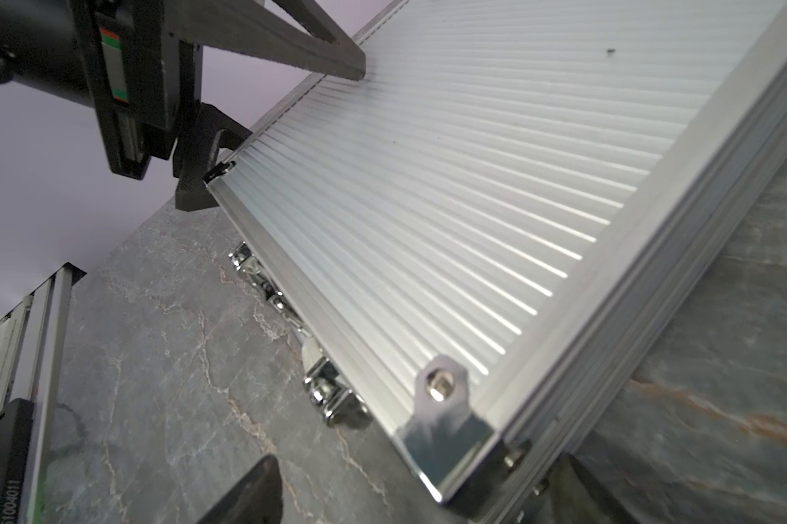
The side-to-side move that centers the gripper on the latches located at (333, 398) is 3.5 cm to the left.
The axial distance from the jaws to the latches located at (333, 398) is 5.1 cm.
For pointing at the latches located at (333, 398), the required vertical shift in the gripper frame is down.
